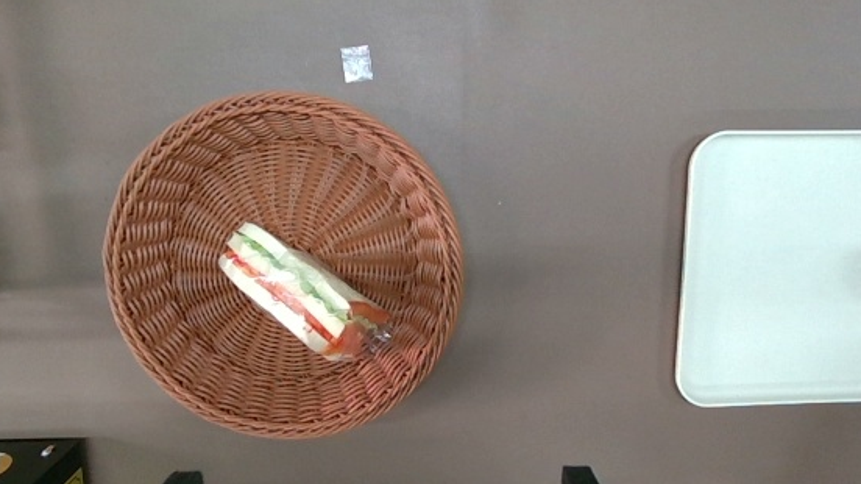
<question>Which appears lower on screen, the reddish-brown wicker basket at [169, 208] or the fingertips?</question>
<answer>In the picture, the fingertips appear lower than the reddish-brown wicker basket at [169, 208].</answer>
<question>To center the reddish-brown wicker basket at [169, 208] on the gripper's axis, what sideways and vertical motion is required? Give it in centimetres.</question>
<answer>Aligning the claw with the reddish-brown wicker basket at [169, 208] in the gripper frame takes 20.7 cm left and 3.3 cm up.</answer>
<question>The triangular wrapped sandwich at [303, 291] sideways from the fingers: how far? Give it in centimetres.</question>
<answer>Lining my fingers up with the triangular wrapped sandwich at [303, 291] takes a sideways move of 7.8 cm left.</answer>
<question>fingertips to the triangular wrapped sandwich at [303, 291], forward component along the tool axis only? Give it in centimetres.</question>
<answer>Along where the gripper points, the separation between its tips and the triangular wrapped sandwich at [303, 291] is 29.9 cm.</answer>
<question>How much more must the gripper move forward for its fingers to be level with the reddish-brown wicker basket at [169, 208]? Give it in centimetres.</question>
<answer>Only counting the approach direction, the reddish-brown wicker basket at [169, 208] is forward of the fingertip plane by 37.2 cm.</answer>
